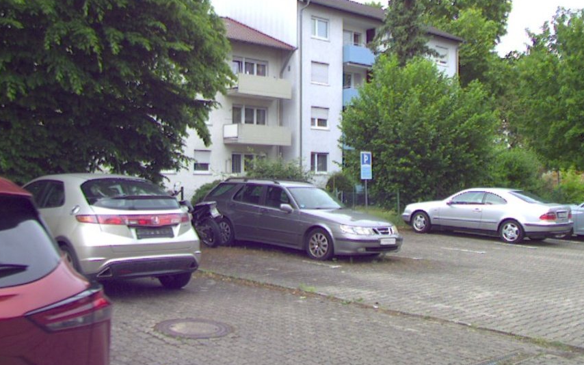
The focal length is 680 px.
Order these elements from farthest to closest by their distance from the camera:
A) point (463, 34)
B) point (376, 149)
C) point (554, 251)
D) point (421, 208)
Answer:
point (463, 34)
point (376, 149)
point (421, 208)
point (554, 251)

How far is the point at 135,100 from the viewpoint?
1496cm

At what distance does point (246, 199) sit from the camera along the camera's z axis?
47.4 feet

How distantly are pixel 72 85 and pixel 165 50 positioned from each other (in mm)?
2046

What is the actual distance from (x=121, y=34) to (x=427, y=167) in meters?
14.0

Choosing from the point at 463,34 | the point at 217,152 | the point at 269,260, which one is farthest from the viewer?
the point at 463,34

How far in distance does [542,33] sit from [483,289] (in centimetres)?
2913

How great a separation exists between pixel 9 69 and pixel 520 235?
13045mm

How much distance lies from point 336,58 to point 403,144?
942 inches

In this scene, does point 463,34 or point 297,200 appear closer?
point 297,200

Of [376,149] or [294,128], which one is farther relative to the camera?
[294,128]

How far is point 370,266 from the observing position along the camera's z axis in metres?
11.9

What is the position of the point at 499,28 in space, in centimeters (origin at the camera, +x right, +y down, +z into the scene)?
(1866, -1354, 6405)

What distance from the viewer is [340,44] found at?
44658 millimetres

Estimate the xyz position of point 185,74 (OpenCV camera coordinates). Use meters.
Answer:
(-2.00, -1.95, 12.56)

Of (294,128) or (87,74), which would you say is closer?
(87,74)

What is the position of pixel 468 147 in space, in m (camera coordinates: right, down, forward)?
(5.53, -1.08, 22.24)

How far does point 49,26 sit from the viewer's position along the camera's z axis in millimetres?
10883

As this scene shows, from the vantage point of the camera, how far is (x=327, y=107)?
1728 inches

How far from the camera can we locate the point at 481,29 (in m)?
57.0

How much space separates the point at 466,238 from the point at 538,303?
961 centimetres

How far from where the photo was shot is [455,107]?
22.7 meters

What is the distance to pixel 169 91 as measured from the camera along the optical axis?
16.0 meters
